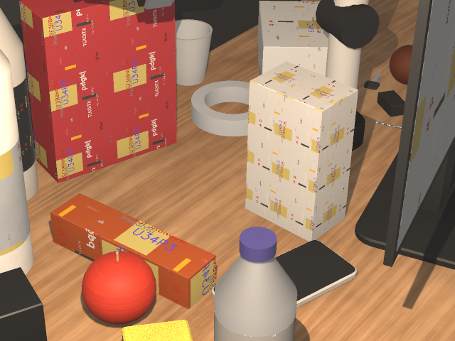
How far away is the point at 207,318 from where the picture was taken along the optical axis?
37.52 inches

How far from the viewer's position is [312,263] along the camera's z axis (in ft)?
3.332

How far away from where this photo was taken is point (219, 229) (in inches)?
42.42

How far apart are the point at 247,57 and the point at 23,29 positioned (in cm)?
44.0

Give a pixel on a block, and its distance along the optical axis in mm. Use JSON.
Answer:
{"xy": [391, 103], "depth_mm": 1296}

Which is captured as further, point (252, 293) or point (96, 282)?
point (96, 282)

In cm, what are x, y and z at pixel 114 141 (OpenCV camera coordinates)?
(-13.8, -3.5, 117.1)

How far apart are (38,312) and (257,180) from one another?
0.311m

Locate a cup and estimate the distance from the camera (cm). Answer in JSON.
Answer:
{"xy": [191, 50], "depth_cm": 132.6}

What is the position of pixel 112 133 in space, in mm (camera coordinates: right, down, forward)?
(-140, -45, 1163)

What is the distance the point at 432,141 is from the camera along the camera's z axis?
85.9 centimetres

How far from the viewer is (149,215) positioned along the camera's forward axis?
109.8 cm

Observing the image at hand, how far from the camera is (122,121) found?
116.3 cm

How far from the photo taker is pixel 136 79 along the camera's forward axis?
1146 millimetres

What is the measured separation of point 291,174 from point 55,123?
285 millimetres

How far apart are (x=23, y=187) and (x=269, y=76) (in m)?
0.286

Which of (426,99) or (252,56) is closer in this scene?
(426,99)

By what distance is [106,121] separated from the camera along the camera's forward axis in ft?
3.772

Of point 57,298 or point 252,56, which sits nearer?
point 57,298
